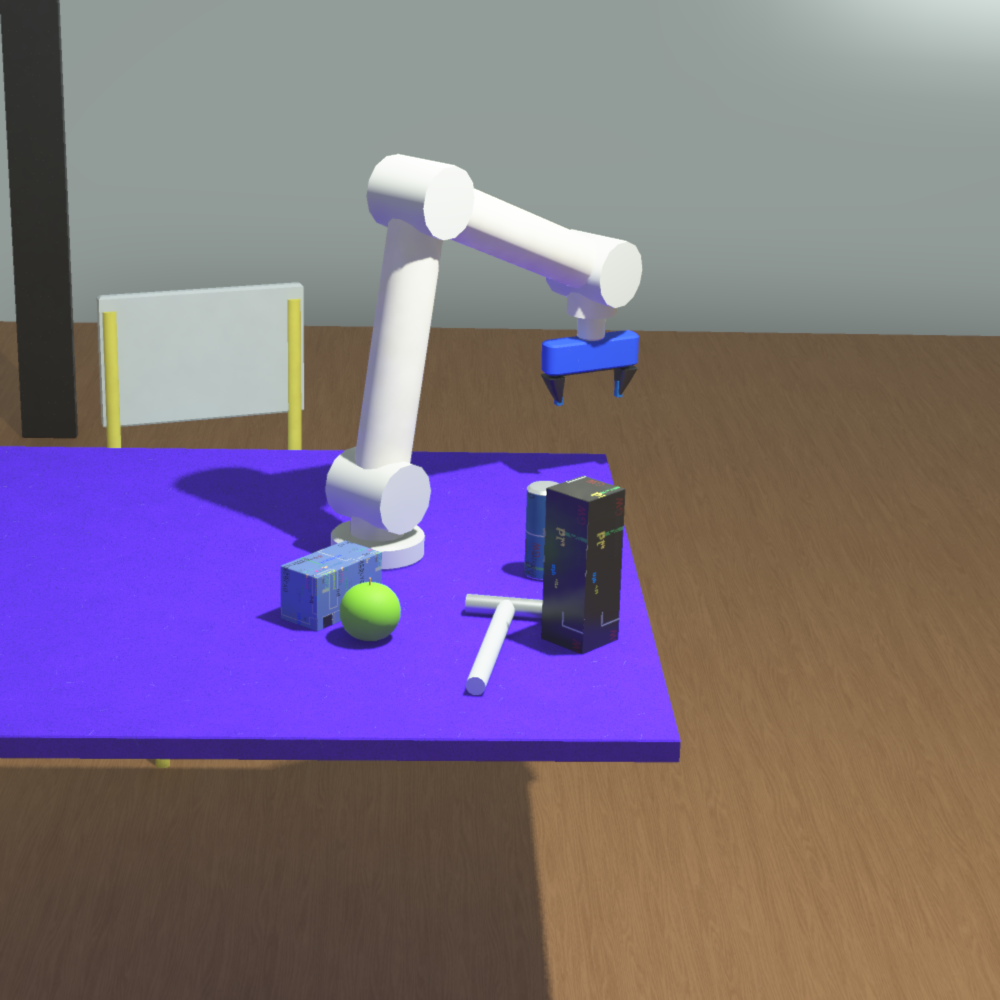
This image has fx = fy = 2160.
distance from camera to the hammer near x=495, y=631: 2.79 m
the hammer near x=495, y=631–the box near x=582, y=564 distance: 0.15 m
measured distance the spot at x=507, y=333 to the spot at x=464, y=550: 4.24 m
depth at the box near x=582, y=564: 2.75 m
farther one between the spot at x=688, y=445 and the spot at x=444, y=462: The spot at x=688, y=445
the spot at x=395, y=705 camera depth: 2.63 m
camera-to-spot at x=464, y=550 distance: 3.14 m
the spot at x=507, y=333 range from camera: 7.33 m
